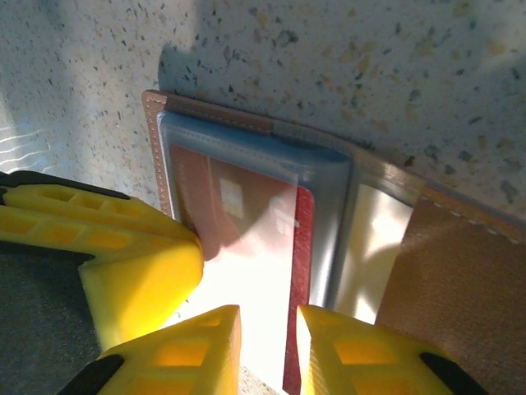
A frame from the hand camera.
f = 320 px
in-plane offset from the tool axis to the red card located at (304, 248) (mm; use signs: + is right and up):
9, 24
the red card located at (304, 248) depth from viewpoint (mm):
84
